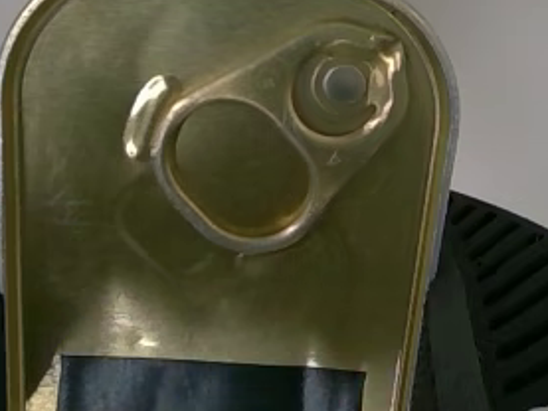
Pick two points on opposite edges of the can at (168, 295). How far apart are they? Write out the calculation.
True span ≈ 5.1 cm
Opposite edges: (4, 294), (421, 299)
Span in the image = sqrt((421 - 4)^2 + (299 - 294)^2) = 417 px
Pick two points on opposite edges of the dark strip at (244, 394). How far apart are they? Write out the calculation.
True span ≈ 3.8 cm
Opposite edges: (60, 385), (361, 401)
Span in the image = sqrt((361 - 60)^2 + (401 - 385)^2) = 301 px
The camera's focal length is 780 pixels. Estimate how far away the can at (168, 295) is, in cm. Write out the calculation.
Distance = focal length * true span / span in the image = 780 * 5.1 / 417 = 9.5 cm
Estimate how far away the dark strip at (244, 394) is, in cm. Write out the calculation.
Distance = focal length * true span / span in the image = 780 * 3.8 / 301 = 9.8 cm
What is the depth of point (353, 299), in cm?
9.7
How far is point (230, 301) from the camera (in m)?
0.096
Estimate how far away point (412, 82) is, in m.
0.093
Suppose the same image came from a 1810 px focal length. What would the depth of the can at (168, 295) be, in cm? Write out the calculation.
Distance = focal length * true span / span in the image = 1810 * 5.1 / 417 = 22.1 cm
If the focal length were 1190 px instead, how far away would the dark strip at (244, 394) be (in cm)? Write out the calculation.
Distance = focal length * true span / span in the image = 1190 * 3.8 / 301 = 15.0 cm
